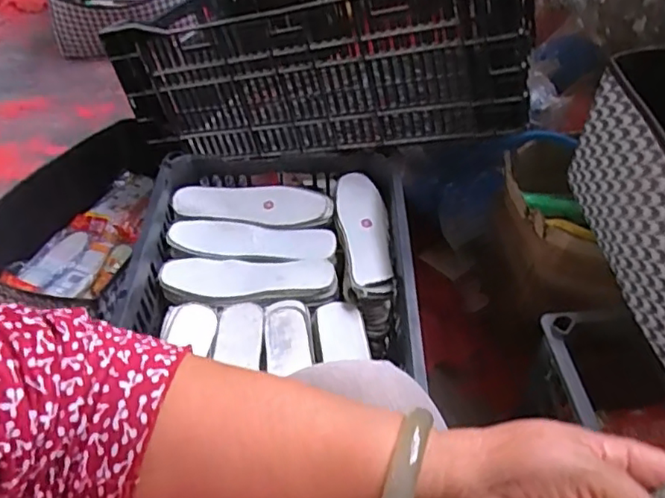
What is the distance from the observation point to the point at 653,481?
0.282 m

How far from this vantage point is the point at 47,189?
44.65 inches

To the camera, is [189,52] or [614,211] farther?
[189,52]

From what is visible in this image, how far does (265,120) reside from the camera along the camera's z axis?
0.945 metres

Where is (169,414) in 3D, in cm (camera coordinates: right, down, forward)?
(-7.8, 7.9, 28.2)

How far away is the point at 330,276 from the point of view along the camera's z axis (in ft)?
2.562

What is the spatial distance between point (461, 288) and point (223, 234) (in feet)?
1.418

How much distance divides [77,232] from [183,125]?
305 millimetres

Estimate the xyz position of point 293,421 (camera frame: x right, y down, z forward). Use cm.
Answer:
(-1.9, 8.2, 28.0)

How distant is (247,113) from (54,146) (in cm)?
78.6

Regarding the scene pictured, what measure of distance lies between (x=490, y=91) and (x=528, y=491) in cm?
59.1

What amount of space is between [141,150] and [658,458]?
0.981m

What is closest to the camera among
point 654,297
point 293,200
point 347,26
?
point 654,297

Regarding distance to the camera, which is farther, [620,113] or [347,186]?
[347,186]

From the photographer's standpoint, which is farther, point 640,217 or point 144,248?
point 144,248

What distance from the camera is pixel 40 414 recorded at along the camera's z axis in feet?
0.873

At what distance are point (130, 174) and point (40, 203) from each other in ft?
0.591

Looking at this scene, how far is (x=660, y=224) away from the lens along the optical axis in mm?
566

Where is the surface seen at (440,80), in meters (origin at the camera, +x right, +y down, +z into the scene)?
(0.142, -0.220, 0.771)

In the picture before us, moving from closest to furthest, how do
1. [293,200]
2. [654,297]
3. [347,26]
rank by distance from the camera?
1. [654,297]
2. [347,26]
3. [293,200]

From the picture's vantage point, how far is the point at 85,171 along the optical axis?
111.7cm

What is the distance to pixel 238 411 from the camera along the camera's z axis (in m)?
0.282

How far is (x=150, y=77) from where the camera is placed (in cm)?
90.1
